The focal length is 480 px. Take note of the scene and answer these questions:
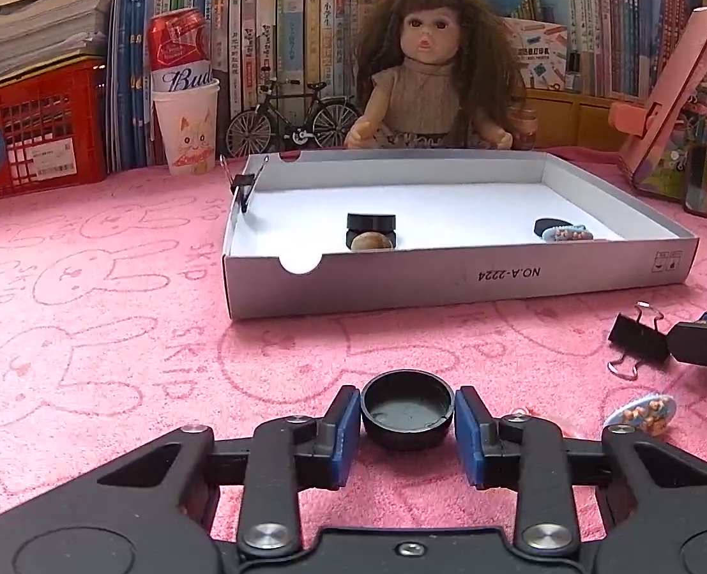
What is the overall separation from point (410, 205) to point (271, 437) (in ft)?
1.061

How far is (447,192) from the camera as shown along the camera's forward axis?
1.416ft

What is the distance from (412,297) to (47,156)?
501 mm

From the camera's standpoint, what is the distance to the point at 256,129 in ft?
1.817

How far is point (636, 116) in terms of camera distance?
1.526ft

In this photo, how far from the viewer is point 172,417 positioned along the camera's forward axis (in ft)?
0.591

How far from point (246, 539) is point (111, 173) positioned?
579 millimetres

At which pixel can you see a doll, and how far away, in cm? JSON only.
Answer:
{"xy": [432, 73], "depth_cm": 48.1}

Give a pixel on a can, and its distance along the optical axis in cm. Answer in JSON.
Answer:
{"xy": [179, 46], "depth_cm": 42.5}

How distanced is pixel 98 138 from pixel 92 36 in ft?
0.409

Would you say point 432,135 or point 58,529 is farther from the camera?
point 432,135

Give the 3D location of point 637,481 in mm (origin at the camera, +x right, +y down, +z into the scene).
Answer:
(48, 34, 67)

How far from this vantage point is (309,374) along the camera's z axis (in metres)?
0.205

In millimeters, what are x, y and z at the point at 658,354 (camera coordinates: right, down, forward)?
(150, 34, 200)

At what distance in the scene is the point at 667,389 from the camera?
0.187 meters

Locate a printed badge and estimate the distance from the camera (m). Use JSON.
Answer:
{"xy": [641, 414], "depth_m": 0.157}

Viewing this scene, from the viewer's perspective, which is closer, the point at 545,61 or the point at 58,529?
the point at 58,529

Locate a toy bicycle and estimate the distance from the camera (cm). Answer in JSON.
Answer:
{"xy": [292, 120], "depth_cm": 57.0}

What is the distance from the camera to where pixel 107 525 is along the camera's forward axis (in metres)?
0.059

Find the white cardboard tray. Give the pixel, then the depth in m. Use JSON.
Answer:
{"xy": [458, 280], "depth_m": 0.246}

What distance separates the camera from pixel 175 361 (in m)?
0.212

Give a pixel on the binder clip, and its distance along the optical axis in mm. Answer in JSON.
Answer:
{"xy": [638, 337], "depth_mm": 208}

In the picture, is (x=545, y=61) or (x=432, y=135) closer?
(x=432, y=135)
